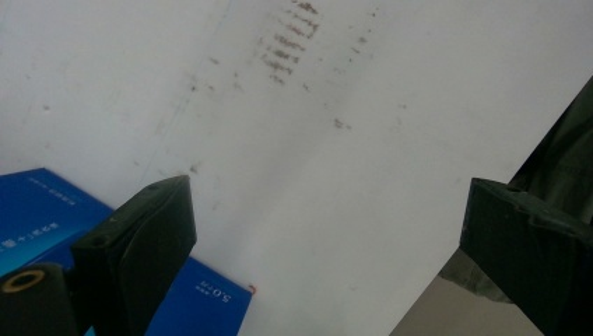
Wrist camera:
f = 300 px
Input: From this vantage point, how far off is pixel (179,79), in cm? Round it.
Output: Roughly 28cm
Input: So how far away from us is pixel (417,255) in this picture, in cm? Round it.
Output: Roughly 30cm
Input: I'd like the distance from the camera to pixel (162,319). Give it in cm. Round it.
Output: Roughly 22cm
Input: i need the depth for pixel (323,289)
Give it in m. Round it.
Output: Roughly 0.31m
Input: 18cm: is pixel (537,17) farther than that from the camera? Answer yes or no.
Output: Yes
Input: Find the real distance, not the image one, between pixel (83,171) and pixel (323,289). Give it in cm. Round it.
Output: Roughly 27cm
